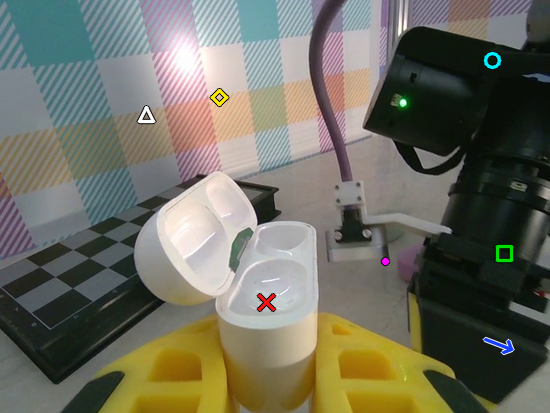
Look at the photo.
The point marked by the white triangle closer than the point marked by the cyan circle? No
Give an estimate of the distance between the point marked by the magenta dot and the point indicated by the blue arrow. 239 millimetres
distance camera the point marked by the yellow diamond 652 millimetres
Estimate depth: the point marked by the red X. 68 millimetres
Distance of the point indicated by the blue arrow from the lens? 161 millimetres
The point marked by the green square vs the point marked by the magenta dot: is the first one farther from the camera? No
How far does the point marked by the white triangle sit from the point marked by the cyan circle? 534 millimetres
